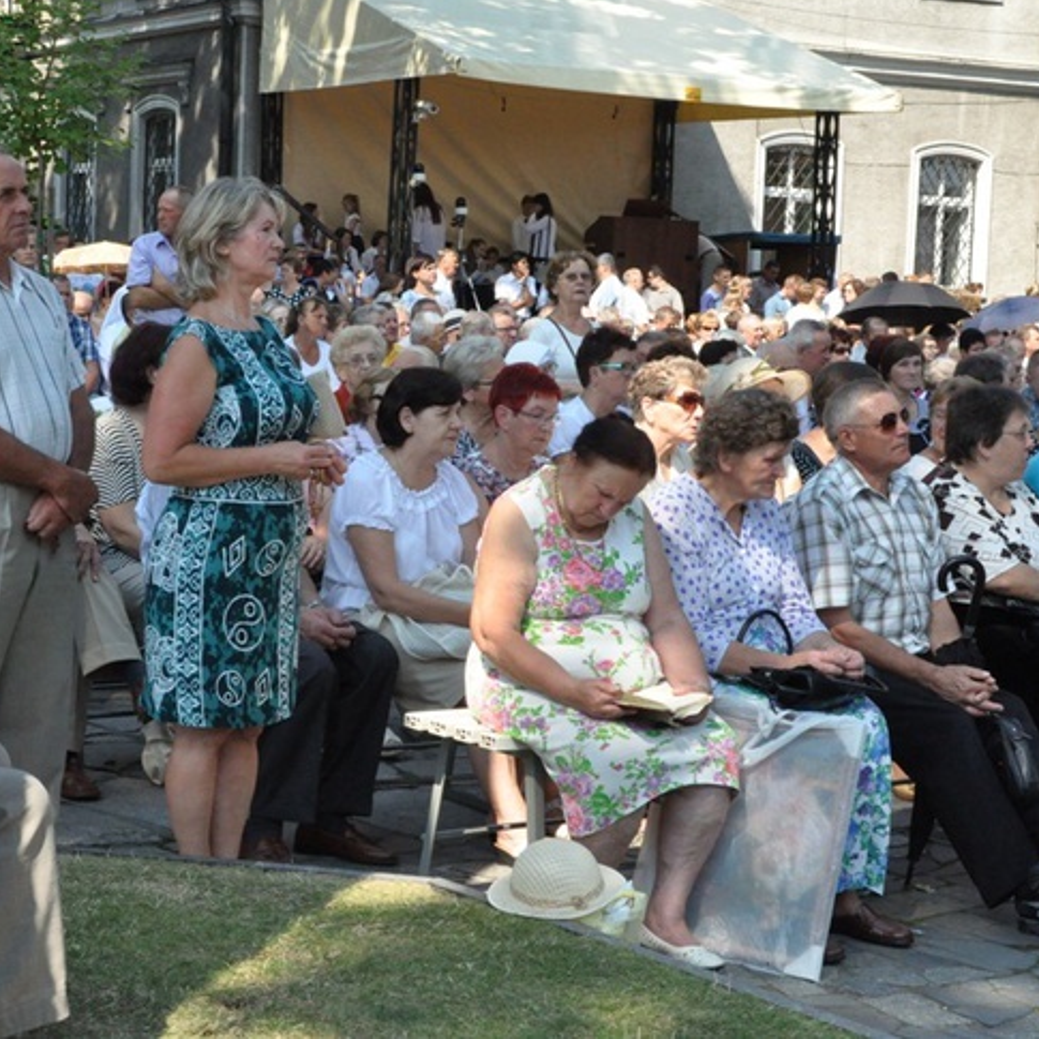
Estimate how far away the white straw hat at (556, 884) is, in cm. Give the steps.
Opposite edges: (489, 886), (627, 886)
Real size ≈ 36.7 cm
Size in the image = 627 - 489 = 138 px
Focal length ≈ 2280 px
Depth = focal length · real size / size in the image = 2280 · 36.7 / 138 = 606.3 cm
